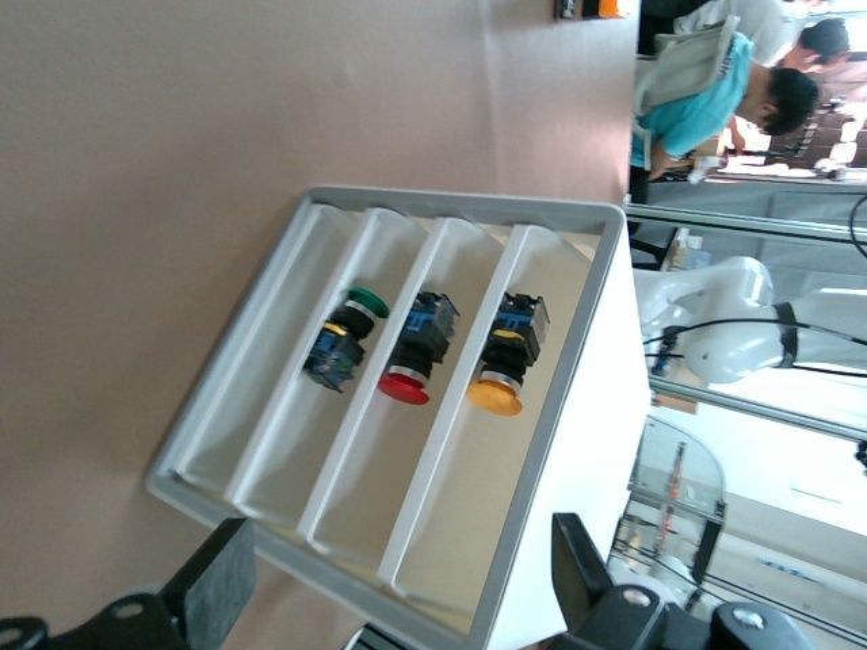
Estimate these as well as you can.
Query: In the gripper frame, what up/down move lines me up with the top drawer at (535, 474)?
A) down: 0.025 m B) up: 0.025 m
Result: A) down: 0.025 m
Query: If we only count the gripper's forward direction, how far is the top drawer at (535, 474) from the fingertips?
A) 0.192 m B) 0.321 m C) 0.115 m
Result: C) 0.115 m
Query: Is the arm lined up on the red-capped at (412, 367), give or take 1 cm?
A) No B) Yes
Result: A) No
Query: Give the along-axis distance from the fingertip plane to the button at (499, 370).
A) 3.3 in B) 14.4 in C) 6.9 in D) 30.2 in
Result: C) 6.9 in
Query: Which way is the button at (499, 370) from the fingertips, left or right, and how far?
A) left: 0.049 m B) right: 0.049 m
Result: B) right: 0.049 m
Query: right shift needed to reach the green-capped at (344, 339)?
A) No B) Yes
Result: A) No
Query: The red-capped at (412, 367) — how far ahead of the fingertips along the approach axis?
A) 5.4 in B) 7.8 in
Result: B) 7.8 in
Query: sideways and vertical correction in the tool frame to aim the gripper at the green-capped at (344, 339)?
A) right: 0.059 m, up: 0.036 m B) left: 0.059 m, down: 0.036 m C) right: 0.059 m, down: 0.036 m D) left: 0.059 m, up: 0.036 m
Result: D) left: 0.059 m, up: 0.036 m
